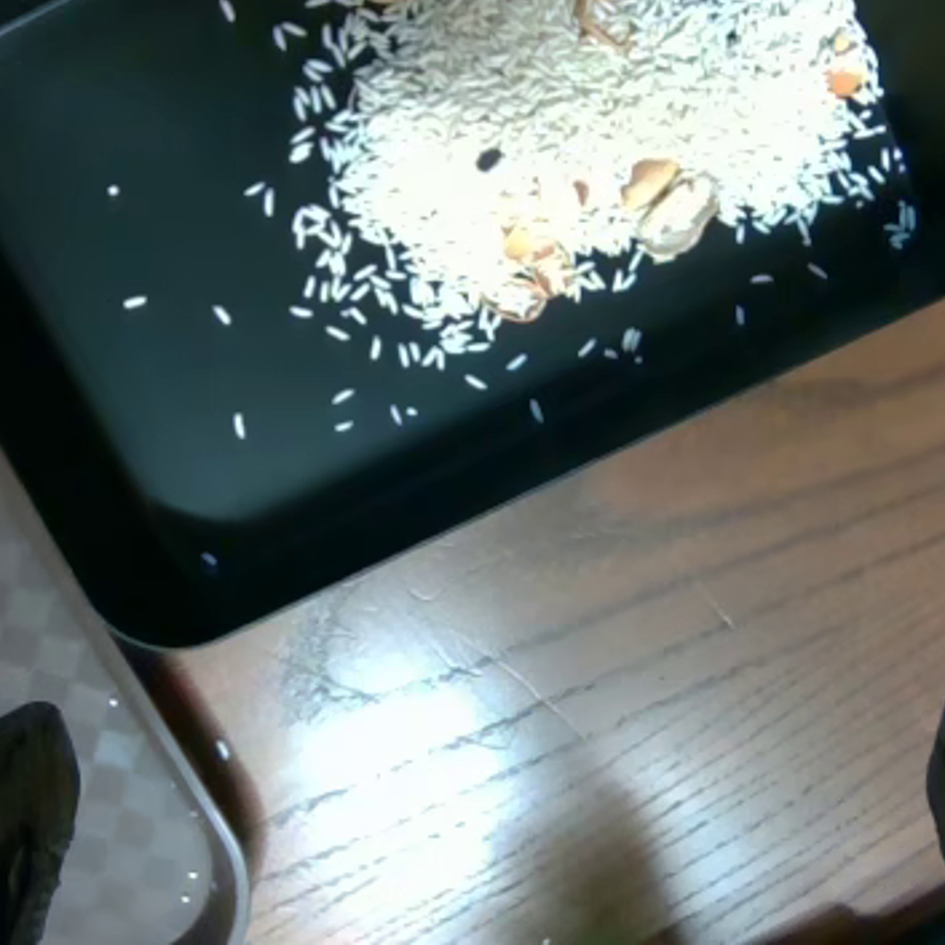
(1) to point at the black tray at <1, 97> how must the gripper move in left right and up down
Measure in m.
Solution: Left by 0.14 meters, up by 0.06 meters
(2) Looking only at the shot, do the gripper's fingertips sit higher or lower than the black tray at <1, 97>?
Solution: Lower
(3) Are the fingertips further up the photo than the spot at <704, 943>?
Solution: Yes
